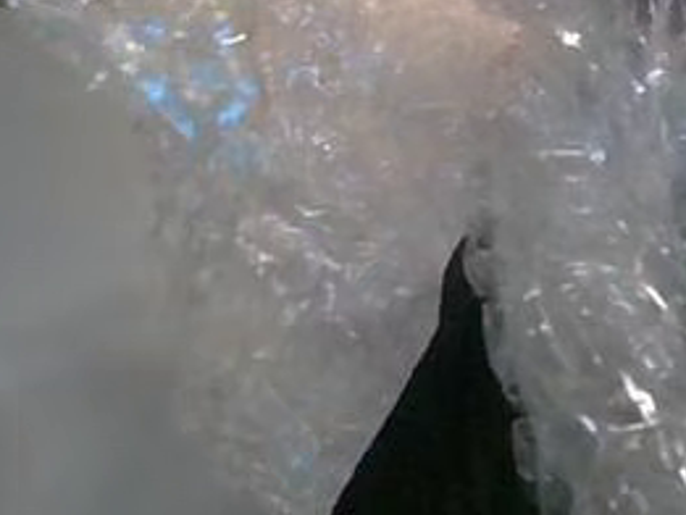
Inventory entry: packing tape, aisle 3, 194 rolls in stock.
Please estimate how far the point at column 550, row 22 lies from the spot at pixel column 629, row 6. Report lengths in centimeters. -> 0.7 cm
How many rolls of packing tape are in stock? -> There are 194 rolls of packing tape in stock.
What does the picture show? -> A blurry close-up of shiny, translucent, bubbly plastic that looks like bubble wrap, with a dark pointed shape at the bottom and a plain grey area on the left.
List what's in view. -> Clear bubbly plastic, dark pointed shape, grey area
